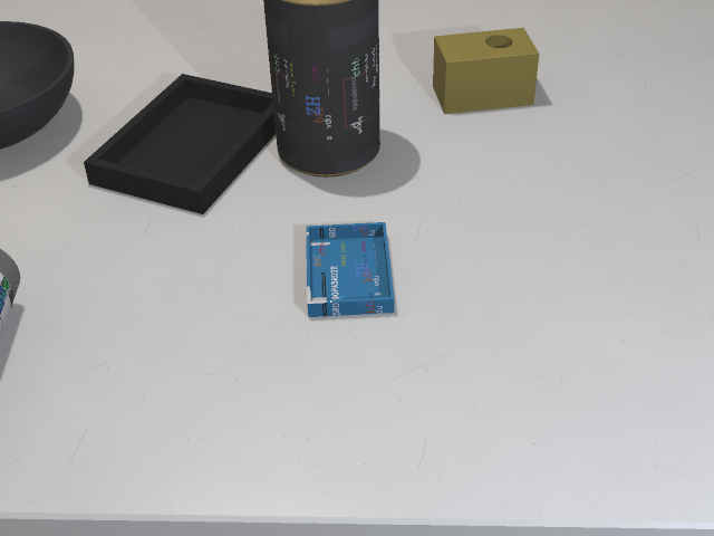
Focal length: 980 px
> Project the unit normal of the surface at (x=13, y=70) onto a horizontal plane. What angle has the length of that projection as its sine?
46°
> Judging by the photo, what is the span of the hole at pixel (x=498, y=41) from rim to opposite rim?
1.8 cm
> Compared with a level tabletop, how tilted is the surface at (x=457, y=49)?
0°
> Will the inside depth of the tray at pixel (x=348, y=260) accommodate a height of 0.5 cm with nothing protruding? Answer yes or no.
Yes
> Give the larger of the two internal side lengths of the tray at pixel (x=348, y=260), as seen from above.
6.2 cm
